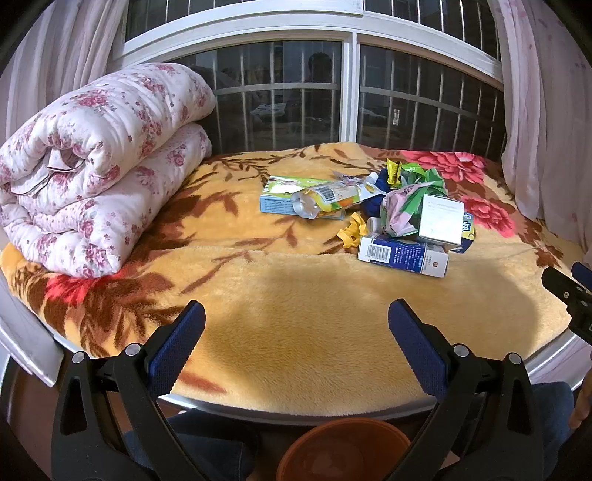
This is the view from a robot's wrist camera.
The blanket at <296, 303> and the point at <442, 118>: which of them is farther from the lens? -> Of the blanket at <296, 303> and the point at <442, 118>, the more distant from the viewpoint is the point at <442, 118>.
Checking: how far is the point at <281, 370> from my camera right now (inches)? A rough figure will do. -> The camera sees the point at <281, 370> at a depth of 7in.
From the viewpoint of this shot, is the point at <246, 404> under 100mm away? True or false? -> False
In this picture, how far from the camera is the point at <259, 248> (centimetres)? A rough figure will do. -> Along the camera's viewing axis, the point at <259, 248> is 32cm out.
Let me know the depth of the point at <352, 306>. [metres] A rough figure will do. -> The camera is separated from the point at <352, 306> by 0.22m.
